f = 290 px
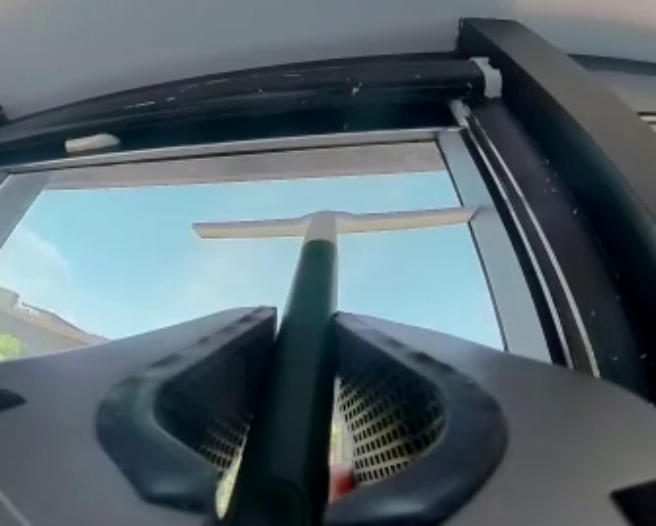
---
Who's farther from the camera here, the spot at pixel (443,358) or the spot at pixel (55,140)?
the spot at pixel (55,140)

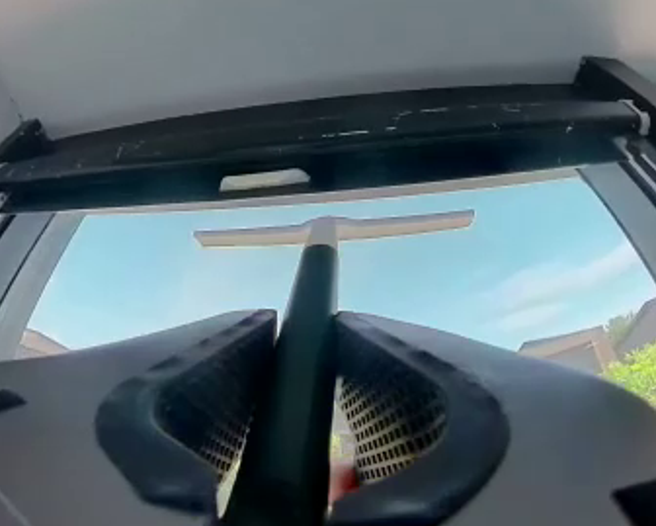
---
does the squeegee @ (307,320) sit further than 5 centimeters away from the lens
yes

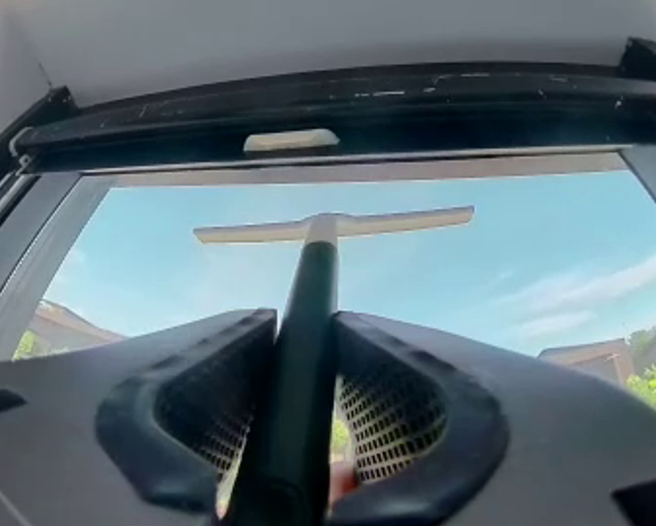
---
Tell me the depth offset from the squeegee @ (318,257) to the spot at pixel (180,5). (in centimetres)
8.5 centimeters

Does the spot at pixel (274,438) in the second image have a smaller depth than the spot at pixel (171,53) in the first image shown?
yes

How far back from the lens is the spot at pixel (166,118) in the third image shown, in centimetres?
23.0 centimeters

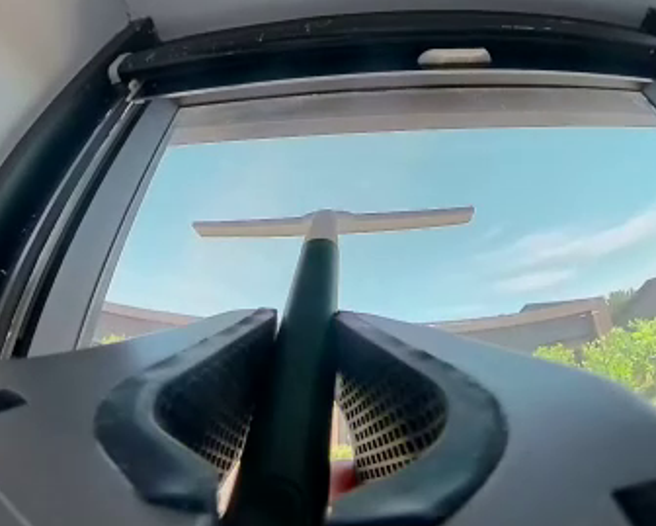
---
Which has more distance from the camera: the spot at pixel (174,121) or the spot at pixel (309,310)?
the spot at pixel (174,121)

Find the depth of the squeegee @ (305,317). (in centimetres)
11.5 centimeters

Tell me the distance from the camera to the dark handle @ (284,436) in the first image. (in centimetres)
9.0 centimeters

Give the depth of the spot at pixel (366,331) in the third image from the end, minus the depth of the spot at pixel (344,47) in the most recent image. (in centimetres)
-14.3 centimeters

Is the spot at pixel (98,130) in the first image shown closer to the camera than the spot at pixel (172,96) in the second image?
yes

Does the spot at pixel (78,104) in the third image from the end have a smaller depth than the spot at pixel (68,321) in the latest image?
no

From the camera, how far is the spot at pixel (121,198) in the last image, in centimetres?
28.7 centimeters

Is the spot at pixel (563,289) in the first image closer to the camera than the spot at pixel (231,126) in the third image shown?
yes

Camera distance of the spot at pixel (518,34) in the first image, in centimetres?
22.8 centimeters

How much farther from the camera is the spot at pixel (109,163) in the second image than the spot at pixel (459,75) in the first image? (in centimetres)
3.5 centimeters

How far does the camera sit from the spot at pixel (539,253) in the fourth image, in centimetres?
27.3 centimeters

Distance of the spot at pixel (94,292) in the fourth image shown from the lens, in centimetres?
26.3 centimeters

